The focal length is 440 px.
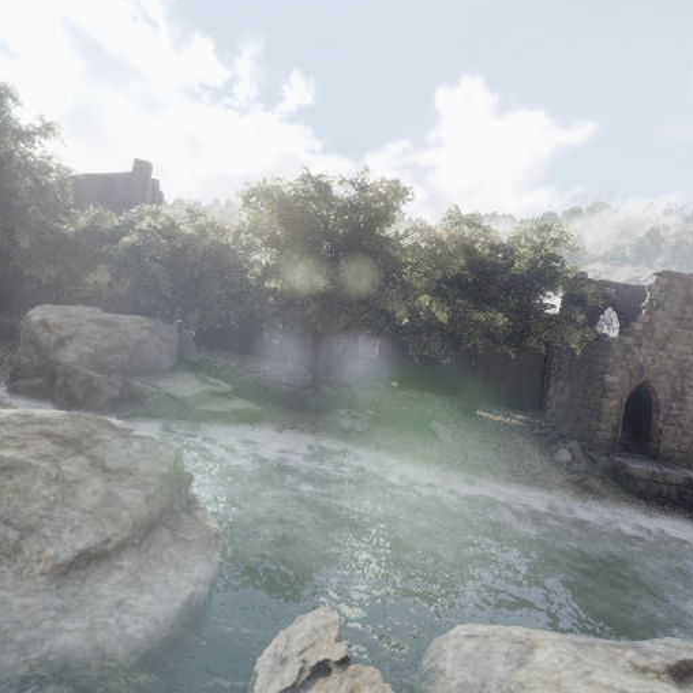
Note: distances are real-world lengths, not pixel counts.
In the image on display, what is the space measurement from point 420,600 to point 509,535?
5.57 meters

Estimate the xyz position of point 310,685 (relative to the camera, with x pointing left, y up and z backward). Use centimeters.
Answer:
(54, -480, -664)

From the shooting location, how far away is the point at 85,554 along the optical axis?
770 cm

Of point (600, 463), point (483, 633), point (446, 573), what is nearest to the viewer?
point (483, 633)

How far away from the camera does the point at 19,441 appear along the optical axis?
8.44 meters

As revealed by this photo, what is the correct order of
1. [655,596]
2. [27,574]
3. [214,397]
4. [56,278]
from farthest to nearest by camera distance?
1. [56,278]
2. [214,397]
3. [655,596]
4. [27,574]

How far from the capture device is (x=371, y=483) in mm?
17024

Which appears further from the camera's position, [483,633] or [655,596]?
[655,596]

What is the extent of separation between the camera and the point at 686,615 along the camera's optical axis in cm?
1350

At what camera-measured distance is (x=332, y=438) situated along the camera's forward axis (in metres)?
19.7

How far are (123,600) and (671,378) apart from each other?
26027 millimetres

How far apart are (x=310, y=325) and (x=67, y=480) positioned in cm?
1611

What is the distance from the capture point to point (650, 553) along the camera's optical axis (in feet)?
55.2

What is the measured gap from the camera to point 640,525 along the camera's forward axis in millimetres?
18646

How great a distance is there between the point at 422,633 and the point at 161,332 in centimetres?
1590

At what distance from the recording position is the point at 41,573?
724 centimetres

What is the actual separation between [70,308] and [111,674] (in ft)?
46.9

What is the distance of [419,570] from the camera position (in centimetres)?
1284

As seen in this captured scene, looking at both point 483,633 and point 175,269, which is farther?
point 175,269

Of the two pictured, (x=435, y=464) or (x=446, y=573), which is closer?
(x=446, y=573)

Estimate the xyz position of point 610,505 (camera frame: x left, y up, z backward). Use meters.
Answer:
(-11.15, -6.65, -19.77)

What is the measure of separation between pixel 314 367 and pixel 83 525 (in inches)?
625

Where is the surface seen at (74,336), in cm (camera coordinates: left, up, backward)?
(1050, 43, -1632)
